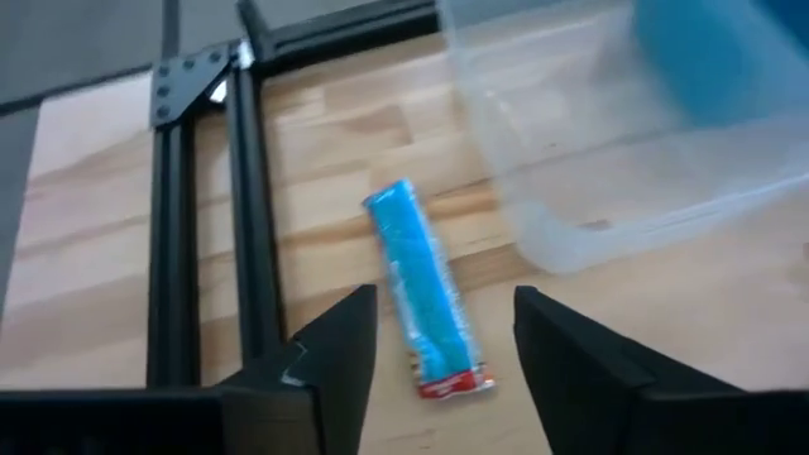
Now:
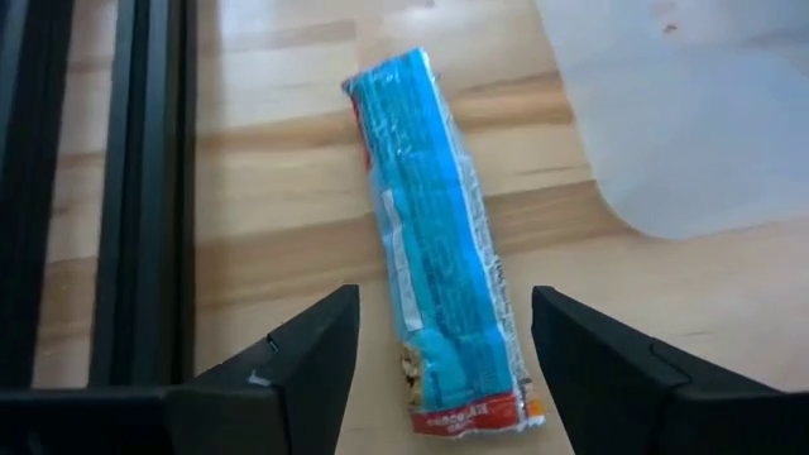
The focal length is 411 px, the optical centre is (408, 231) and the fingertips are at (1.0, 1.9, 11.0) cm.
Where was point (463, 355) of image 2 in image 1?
[443, 349]
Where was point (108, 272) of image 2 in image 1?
[246, 323]
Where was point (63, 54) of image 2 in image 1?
[195, 198]
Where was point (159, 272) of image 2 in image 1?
[272, 320]
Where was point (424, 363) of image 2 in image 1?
[421, 356]
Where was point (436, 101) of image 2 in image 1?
[415, 210]
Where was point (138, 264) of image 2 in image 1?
[260, 317]
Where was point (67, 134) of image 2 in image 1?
[203, 246]
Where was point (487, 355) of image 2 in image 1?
[456, 349]
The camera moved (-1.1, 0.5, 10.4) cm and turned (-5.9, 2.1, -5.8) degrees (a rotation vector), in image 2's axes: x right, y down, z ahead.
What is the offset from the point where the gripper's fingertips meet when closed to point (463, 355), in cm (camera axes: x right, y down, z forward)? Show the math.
In image 1: (443, 349)
Lens distortion: small
Without the rotation = (443, 349) rotated by (5.9, -2.1, 5.8) degrees = (418, 306)
Parallax in y = 306 − 355 = -49 px
Pixels from centre = 306 − 231 = 75 px
Depth = (focal length × move down − pixels from centre × move ahead) / parallax = (411 × 0.5 − 75 × 10.4) / (-49) = (205.5 − 780) / (-49) = -574.5 / (-49) = 11.7 cm
Right of the camera = (x − centre x) × depth / focal length = (463 − 408) × 11.7 / 411 = 1.6 cm
Down from the camera = (y − centre y) × depth / focal length = (355 − 231) × 11.7 / 411 = 3.5 cm
Offset = (right, down, depth) − fingertips = (1.6, 3.5, 11.7) − (1.0, 1.9, 11.0) = (0.6, 1.6, 0.7) cm
Between the fingers? maybe
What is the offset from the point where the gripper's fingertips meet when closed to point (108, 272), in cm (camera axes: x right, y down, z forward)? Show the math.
In image 1: (246, 323)
Lens distortion: small
Without the rotation = (246, 323) rotated by (5.9, -2.1, 5.8) degrees = (225, 263)
Parallax in x = 225 − 108 = 117 px
Pixels from centre = 225 − 408 = -183 px
Depth = (focal length × move right − pixels from centre × move ahead) / parallax = (411 × (-1.1) − (-183) × 10.4) / 117 = (-452.1 − (-1903.2)) / 117 = 1451.1 / 117 = 12.4 cm
Right of the camera ≈ -9.2 cm
Down from the camera ≈ 1.3 cm
Offset = (right, down, depth) − fingertips = (-9.2, 1.3, 12.4) − (1.0, 1.9, 11.0) = (-10.2, -0.6, 1.4) cm
Between the fingers? no
